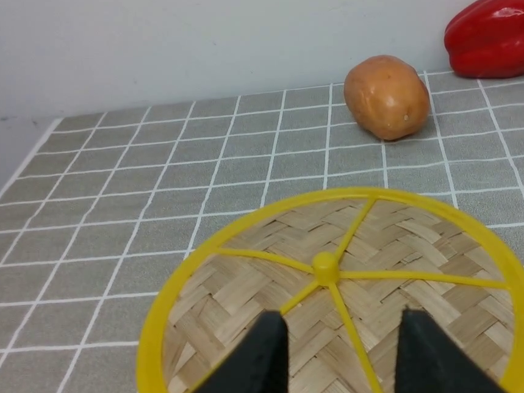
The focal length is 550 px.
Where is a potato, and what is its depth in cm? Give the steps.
Pixel: (386, 93)
Edge pixels: (354, 118), (419, 78)
Apparent span = √((419 - 354)² + (118 - 78)²) = 76 px
Real span ≈ 6.0 cm
Distance from the camera = focal length · real span / apparent span = 550 · 6.0 / 76 = 43.4 cm
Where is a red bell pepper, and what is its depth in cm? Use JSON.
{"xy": [495, 33], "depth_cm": 48.1}
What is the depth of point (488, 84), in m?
0.511
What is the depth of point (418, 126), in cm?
43.8
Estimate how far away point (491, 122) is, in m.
0.456
